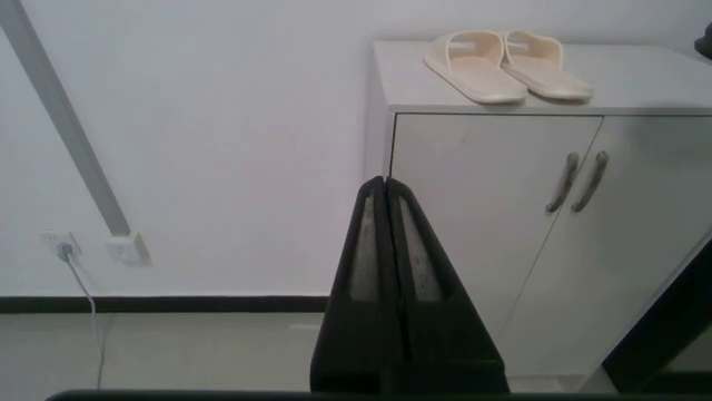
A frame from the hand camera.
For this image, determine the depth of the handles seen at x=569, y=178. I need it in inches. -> 15.3 inches.
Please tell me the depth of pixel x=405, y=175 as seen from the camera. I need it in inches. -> 15.0 inches.
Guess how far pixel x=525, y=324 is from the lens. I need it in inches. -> 22.6 inches.
